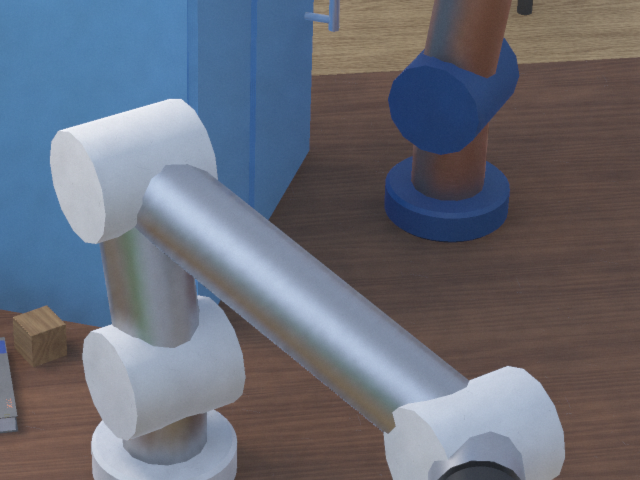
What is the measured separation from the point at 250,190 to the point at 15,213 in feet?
0.820

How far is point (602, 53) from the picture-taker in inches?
159.94

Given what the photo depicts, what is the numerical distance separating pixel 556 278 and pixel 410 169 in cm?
20.1

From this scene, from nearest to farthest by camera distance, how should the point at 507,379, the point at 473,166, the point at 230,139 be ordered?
the point at 507,379 → the point at 230,139 → the point at 473,166

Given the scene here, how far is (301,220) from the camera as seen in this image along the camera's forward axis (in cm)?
231.4

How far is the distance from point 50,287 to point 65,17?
0.289m

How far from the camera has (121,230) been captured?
5.988 feet

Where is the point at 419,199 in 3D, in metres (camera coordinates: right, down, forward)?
(0.099, -0.040, 2.287)

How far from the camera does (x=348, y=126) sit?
2472mm

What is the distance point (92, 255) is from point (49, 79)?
18.3cm

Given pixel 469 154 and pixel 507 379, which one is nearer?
pixel 507 379

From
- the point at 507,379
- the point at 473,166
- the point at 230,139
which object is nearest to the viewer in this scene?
the point at 507,379

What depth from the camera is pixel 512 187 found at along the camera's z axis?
2377 mm

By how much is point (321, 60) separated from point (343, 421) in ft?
6.655

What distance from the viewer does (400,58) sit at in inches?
158.53

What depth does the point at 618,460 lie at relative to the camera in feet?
6.579

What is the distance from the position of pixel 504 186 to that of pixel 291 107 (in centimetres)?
22.9

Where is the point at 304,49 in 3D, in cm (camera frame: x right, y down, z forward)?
(-1.6, -19.3, 232.4)

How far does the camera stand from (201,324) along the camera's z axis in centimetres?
189.3

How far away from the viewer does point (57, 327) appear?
82.21 inches

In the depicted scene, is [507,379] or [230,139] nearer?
[507,379]

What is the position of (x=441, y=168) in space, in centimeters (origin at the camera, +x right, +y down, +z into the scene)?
(12.0, -7.1, 226.7)
